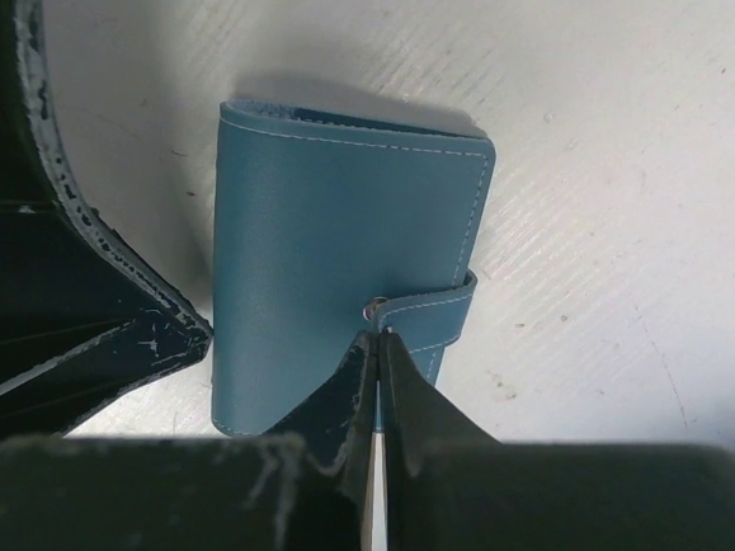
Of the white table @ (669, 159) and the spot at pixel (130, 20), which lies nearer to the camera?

The spot at pixel (130, 20), it seems.

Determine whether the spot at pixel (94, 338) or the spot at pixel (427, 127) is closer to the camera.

The spot at pixel (94, 338) is in front.

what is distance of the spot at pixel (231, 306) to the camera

About 15.9 cm from the camera.

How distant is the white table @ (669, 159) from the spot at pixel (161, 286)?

Roughly 15.6 cm in a straight line.

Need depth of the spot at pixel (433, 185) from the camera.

The camera is 14.7 cm from the spot at pixel (433, 185).

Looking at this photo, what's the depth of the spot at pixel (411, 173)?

Its depth is about 14.4 cm.

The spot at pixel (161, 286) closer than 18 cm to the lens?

yes

